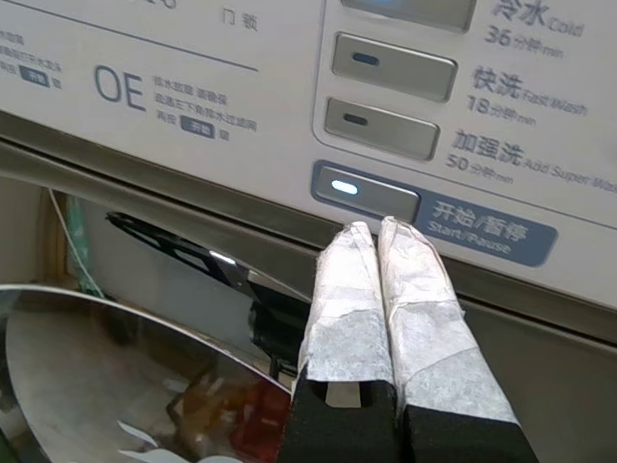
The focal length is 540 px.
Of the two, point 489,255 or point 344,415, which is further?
point 489,255

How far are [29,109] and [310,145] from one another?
10.3 cm

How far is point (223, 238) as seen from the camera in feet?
0.614

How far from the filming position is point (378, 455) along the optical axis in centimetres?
7.2

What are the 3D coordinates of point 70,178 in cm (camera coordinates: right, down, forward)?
(-8.6, -1.9, 20.0)

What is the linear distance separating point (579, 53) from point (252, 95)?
8.2 cm

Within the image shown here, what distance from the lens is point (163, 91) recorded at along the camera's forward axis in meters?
0.161

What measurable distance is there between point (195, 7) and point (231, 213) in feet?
0.207

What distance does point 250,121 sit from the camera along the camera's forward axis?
0.510 feet

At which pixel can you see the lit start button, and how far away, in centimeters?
[365,192], 15.3 centimeters

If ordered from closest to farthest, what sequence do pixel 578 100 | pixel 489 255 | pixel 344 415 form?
pixel 344 415 → pixel 578 100 → pixel 489 255

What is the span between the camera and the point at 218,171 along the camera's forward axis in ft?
0.559

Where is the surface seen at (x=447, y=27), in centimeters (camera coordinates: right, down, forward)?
(3.1, -4.6, 12.2)

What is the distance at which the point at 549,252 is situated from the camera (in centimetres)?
14.2

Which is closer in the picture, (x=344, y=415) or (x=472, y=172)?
(x=344, y=415)

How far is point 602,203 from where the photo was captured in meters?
0.130

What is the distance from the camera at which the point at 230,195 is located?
175 millimetres

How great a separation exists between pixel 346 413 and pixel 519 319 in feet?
0.317
